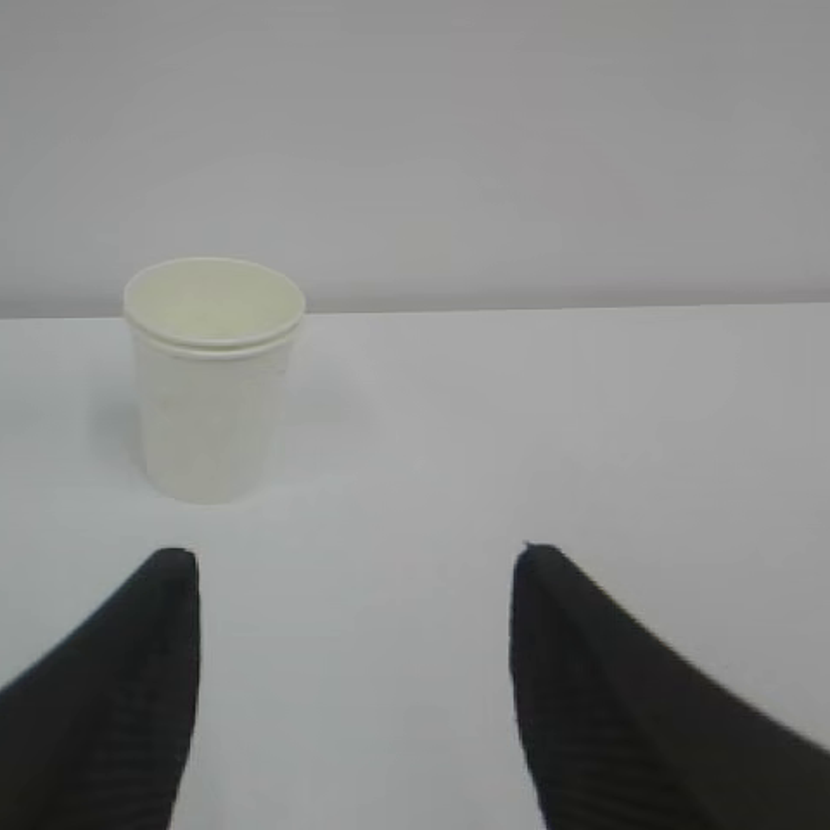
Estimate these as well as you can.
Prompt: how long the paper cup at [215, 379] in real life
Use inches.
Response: Looks like 4.1 in.

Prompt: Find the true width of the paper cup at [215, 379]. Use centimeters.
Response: Around 5.8 cm across.

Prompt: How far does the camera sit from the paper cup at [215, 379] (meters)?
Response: Roughly 0.316 m.

